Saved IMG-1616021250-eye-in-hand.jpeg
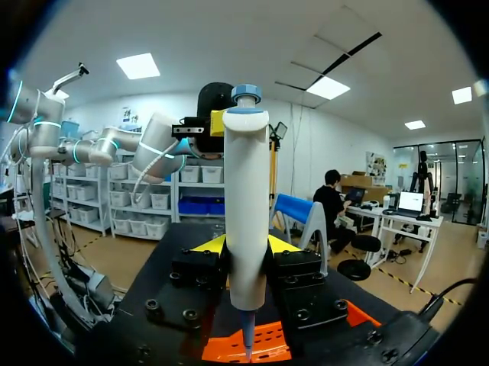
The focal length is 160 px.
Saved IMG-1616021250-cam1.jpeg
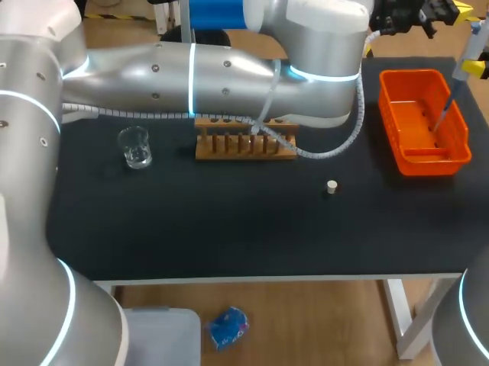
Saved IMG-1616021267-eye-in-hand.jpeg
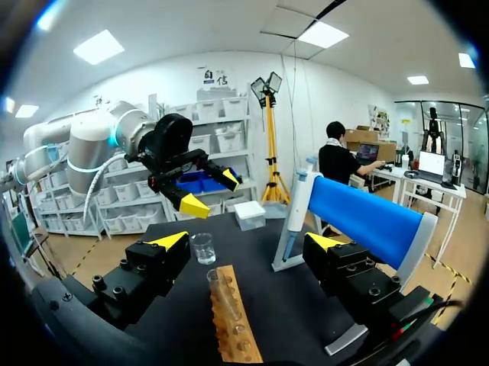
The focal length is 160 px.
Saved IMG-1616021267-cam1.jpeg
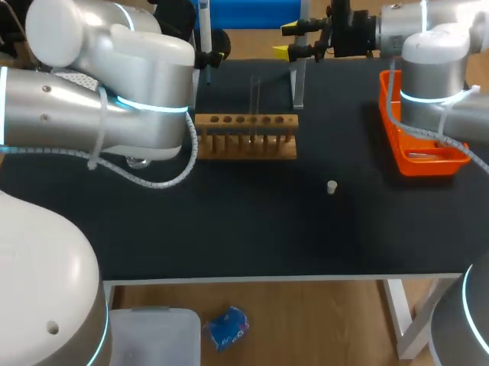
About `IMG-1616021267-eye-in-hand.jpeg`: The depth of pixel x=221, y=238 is 0.57 m.
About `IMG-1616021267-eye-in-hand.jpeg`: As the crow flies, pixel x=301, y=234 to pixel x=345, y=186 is 0.37 m.
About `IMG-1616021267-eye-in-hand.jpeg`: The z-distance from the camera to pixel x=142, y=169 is 1.65 m.
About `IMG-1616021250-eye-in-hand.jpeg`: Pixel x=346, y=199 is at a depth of 2.09 m.
